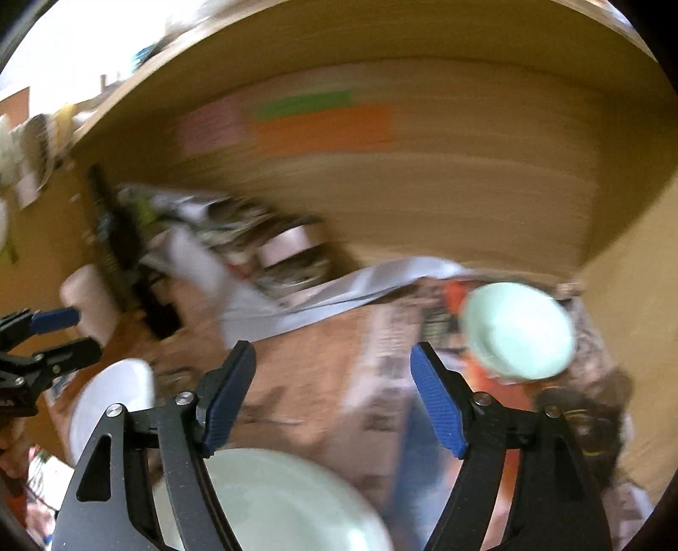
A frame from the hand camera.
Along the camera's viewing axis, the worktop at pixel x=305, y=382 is 26.3 cm out.
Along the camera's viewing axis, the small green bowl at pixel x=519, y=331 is 26.5 cm out.
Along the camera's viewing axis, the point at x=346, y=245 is 40.8 cm out.
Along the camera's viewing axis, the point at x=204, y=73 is 25.5 cm out.
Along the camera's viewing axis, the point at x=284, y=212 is 41.4 cm out.
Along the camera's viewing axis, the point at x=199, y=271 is 33.9 cm out.
